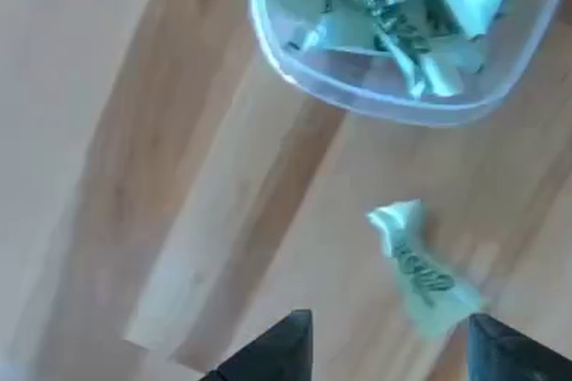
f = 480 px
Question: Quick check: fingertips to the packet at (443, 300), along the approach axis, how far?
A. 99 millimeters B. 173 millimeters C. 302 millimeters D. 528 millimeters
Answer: A

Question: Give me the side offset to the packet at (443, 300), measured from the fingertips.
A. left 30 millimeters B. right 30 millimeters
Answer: B

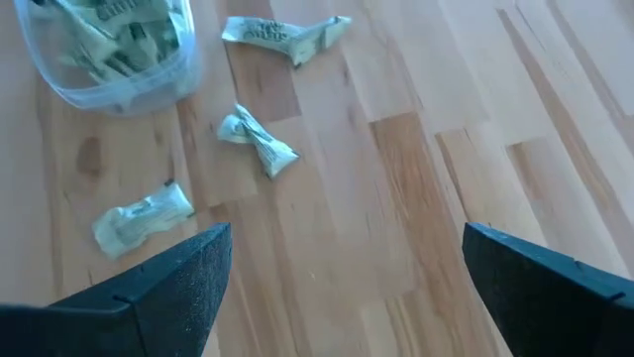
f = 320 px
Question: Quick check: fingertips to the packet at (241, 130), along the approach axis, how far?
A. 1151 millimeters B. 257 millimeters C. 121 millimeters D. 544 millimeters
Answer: C

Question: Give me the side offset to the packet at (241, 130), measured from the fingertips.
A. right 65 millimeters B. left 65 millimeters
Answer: B

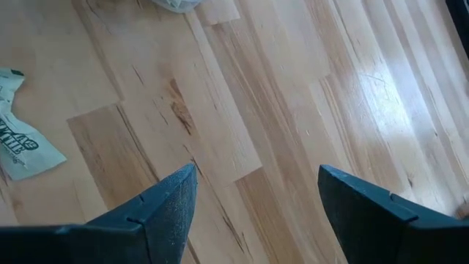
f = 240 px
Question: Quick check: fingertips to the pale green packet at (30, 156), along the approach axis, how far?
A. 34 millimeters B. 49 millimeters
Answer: B

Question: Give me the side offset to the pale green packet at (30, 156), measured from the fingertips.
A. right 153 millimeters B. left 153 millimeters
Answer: B

